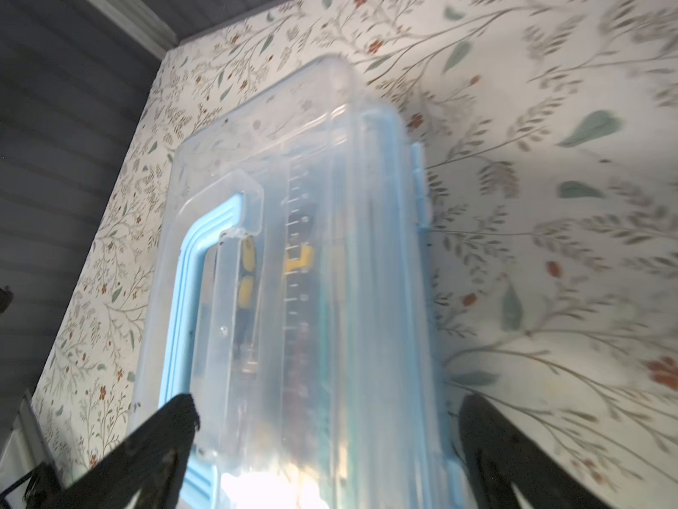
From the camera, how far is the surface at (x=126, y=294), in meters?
Estimated at 0.432 meters.
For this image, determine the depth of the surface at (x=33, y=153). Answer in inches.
Depth: 19.3 inches.
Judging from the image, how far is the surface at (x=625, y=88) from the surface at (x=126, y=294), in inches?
23.1 inches
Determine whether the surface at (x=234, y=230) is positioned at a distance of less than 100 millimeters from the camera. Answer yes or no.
no
